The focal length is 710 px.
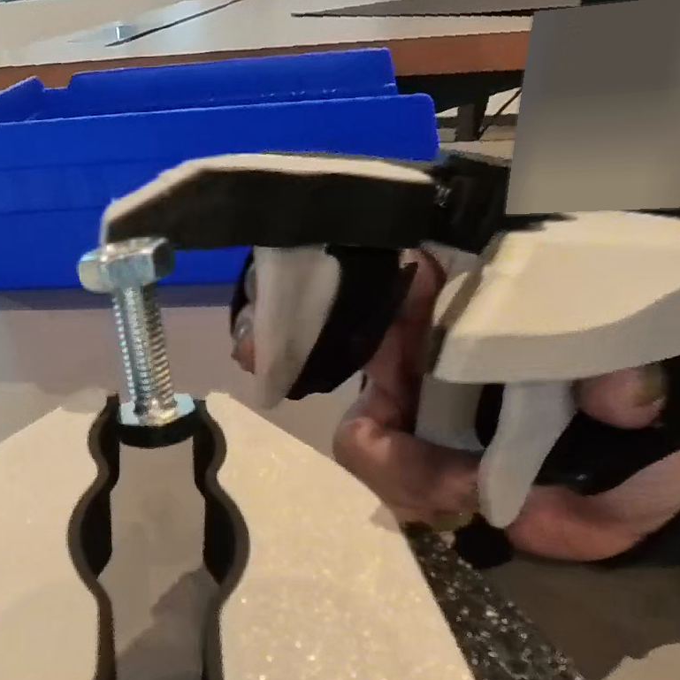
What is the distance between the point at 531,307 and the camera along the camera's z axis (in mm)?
101

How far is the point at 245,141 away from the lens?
1.342 feet

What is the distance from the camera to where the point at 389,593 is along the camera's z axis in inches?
3.34

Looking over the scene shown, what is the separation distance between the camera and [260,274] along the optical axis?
17.1 cm

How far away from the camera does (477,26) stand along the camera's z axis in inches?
32.06

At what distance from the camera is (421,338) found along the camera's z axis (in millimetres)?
203
